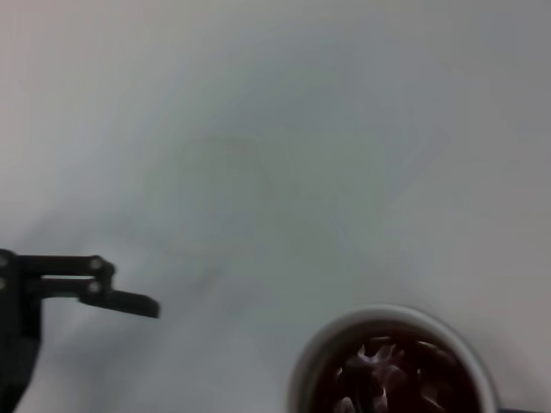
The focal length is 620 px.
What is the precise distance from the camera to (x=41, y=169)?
428mm

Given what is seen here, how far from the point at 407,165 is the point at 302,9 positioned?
138 millimetres

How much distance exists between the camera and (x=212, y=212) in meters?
0.382

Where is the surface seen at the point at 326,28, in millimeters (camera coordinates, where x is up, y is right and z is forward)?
(118, 34, 412)

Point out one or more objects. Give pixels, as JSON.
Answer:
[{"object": "cup", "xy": [389, 310]}]

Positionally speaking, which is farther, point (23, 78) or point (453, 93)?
point (23, 78)

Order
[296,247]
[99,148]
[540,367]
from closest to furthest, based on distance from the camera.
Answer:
[540,367], [296,247], [99,148]

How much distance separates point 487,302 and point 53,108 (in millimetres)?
318

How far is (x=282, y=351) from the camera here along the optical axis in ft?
1.116

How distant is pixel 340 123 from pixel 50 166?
201 millimetres

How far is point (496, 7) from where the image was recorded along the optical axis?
15.14 inches

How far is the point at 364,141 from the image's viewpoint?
0.374 meters

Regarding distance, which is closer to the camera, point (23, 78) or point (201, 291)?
point (201, 291)

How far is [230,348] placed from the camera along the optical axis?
0.348 meters

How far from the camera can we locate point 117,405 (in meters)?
0.353

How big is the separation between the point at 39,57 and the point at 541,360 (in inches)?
15.47

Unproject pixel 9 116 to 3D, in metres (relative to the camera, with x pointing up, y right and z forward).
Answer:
(0.066, -0.194, 0.454)

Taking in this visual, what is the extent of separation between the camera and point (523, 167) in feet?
1.129
